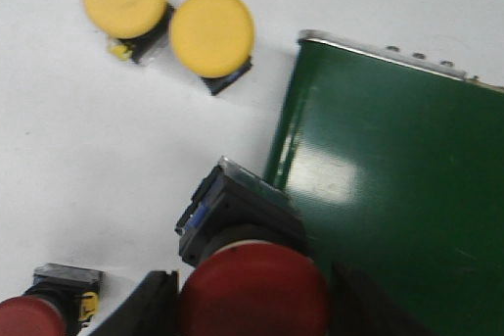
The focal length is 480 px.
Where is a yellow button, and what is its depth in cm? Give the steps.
Position in the image: (210, 30)
Edges: (170, 33), (253, 33)
Size in the image = 253 − 170 = 83 px
Actual size ≈ 3.8 cm
Distance from the camera = focal length × actual size / size in the image = 480 × 3.8 / 83 = 22.0 cm
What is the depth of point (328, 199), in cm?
23.7
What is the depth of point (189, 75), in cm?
29.5
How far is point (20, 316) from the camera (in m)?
0.228
